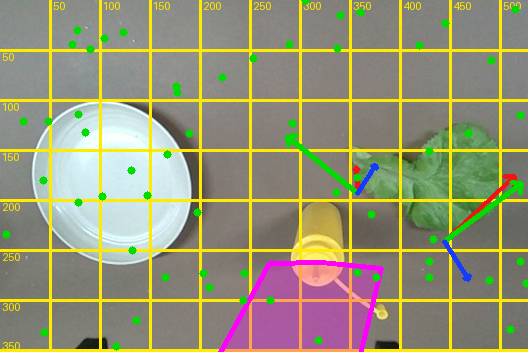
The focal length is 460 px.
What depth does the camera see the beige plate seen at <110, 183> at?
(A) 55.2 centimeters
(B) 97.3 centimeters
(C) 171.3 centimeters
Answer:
A
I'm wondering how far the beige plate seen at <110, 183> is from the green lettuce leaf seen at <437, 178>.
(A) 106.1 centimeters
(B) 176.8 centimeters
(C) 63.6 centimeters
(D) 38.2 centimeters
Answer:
D
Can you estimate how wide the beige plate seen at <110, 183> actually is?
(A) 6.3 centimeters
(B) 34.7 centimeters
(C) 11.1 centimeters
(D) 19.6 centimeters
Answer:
D
